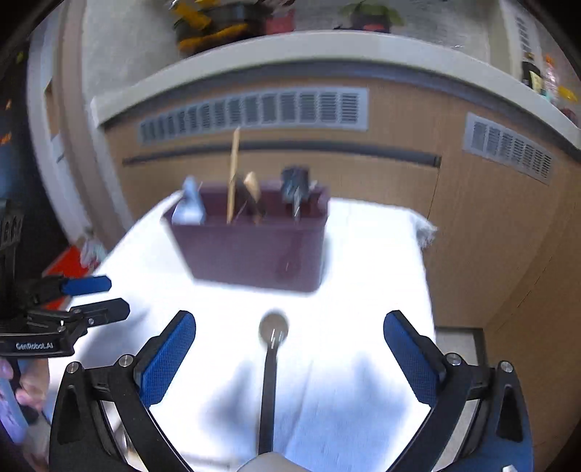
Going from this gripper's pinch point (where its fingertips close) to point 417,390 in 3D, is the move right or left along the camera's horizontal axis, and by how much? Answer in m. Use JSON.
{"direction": "right", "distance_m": 0.050}

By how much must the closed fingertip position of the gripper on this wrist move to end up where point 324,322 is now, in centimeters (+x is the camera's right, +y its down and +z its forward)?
(3.8, 4.7, 10.7)

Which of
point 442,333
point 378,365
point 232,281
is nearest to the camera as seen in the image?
point 378,365

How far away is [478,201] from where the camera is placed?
34.3 cm

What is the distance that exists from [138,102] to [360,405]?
0.728 m

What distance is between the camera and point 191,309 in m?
0.257

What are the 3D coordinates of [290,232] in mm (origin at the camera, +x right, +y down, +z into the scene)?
(1, -13, 208)

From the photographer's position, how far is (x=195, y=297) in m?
0.273

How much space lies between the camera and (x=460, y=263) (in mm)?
446

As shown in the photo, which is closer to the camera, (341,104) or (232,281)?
(232,281)

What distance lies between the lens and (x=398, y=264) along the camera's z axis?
0.968 ft

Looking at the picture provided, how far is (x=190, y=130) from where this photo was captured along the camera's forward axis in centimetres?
43.9

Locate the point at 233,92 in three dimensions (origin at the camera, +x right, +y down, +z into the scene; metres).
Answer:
(-0.113, -0.311, 0.362)

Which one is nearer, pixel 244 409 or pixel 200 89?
pixel 244 409

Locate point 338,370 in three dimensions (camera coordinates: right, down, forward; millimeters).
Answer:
(48, 121, 191)

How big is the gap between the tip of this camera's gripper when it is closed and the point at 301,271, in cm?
11.3

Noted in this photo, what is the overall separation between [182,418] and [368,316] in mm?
231

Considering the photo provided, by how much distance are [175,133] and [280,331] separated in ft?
1.684

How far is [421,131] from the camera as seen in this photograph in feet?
1.030

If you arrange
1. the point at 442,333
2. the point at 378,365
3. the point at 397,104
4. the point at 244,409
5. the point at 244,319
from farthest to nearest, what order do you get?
1. the point at 442,333
2. the point at 397,104
3. the point at 244,319
4. the point at 378,365
5. the point at 244,409

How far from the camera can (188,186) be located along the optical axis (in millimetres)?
277

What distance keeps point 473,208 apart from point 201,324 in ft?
1.788

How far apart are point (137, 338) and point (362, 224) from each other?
1.284 feet

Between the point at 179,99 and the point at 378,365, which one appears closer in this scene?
the point at 378,365

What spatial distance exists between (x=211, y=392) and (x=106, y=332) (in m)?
0.189

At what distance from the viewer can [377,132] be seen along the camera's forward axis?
0.345 m

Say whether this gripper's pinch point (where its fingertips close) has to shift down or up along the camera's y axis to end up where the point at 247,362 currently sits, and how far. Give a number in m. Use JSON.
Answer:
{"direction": "down", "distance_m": 0.082}
